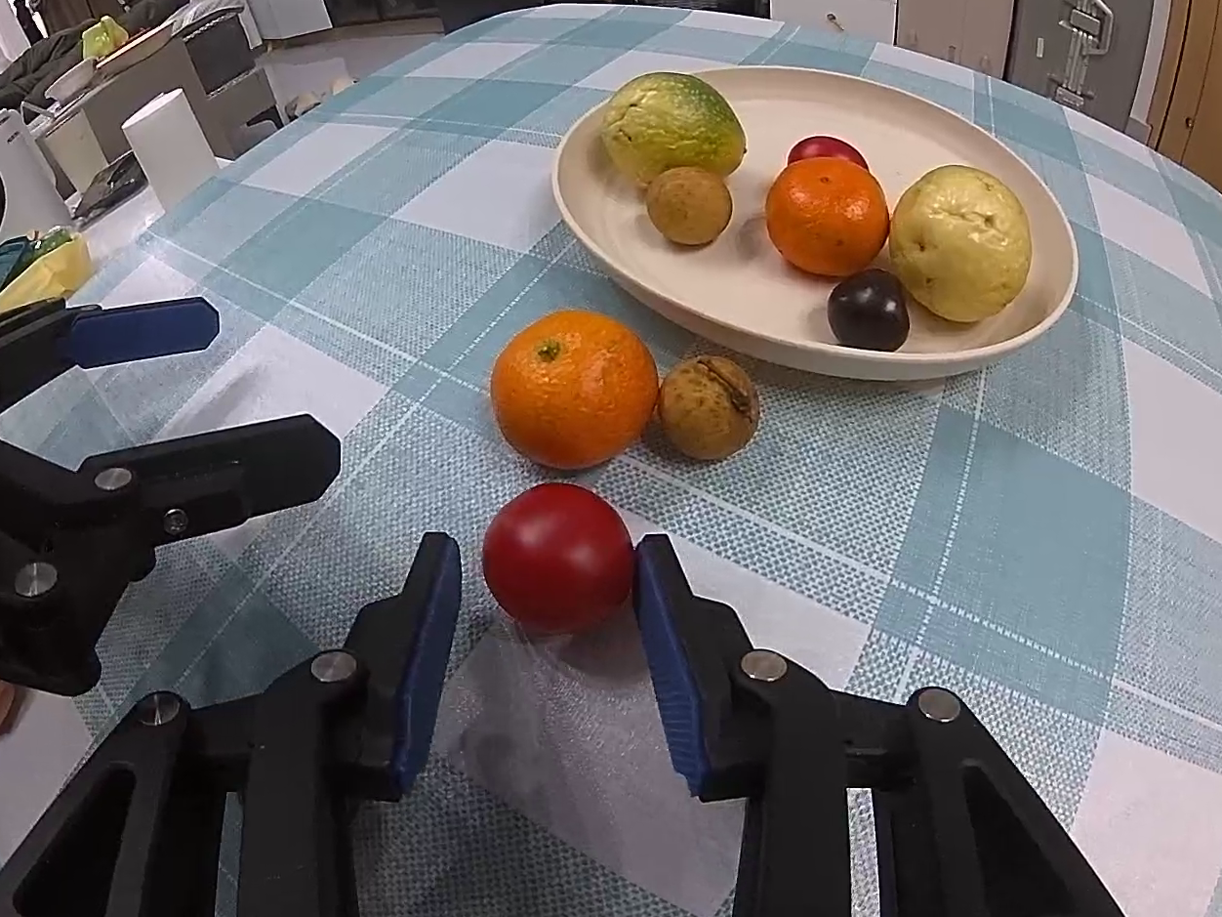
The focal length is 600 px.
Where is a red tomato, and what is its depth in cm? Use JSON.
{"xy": [560, 555], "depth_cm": 11.4}
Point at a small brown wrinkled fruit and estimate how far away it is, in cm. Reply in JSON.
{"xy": [709, 406], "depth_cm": 14.0}
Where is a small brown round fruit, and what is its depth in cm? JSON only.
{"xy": [688, 207], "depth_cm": 19.3}
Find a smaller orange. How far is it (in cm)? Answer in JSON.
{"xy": [826, 217], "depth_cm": 16.7}
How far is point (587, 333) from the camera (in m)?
0.146
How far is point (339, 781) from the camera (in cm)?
6.2
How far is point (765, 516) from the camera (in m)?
0.145
